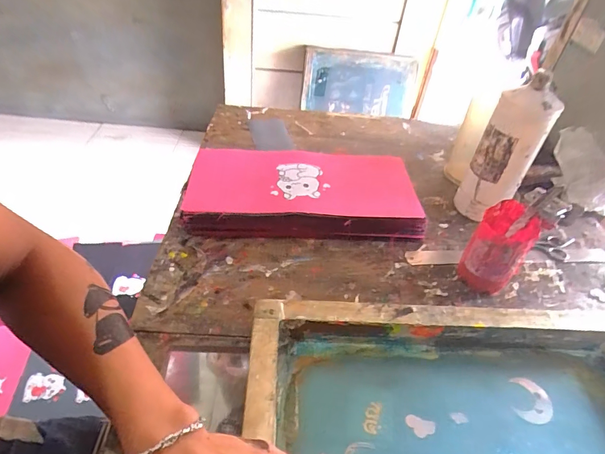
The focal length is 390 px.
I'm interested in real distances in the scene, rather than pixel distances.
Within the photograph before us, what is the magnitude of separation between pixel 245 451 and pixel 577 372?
1.317 feet

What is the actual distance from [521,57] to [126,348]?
274.0 centimetres

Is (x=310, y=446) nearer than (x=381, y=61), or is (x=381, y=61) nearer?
(x=310, y=446)

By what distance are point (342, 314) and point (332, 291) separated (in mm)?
79

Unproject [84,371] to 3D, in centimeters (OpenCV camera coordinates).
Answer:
(-17.4, 11.5, 31.2)

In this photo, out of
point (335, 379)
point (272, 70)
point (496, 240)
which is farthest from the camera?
point (272, 70)

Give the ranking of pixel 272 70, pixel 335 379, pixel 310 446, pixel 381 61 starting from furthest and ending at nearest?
pixel 272 70
pixel 381 61
pixel 335 379
pixel 310 446

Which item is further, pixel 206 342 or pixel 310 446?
pixel 206 342

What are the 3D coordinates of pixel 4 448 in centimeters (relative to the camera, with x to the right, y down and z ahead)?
(-29.6, 22.0, 38.9)

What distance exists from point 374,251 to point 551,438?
11.52 inches

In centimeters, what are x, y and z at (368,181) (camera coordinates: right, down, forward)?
(10.3, -7.2, 61.3)

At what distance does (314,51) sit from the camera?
136.0 centimetres

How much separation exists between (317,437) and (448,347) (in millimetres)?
195

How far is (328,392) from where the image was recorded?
41.5cm

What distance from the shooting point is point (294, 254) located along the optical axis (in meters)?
0.567

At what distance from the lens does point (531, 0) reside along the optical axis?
1.854 metres

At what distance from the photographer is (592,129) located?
0.674 meters

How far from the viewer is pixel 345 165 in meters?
0.654

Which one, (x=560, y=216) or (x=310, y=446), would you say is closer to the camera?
(x=310, y=446)

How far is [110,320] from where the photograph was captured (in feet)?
1.074

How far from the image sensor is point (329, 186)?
2.009 ft

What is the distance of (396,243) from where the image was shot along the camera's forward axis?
591 millimetres

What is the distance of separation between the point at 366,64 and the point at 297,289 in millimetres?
1040
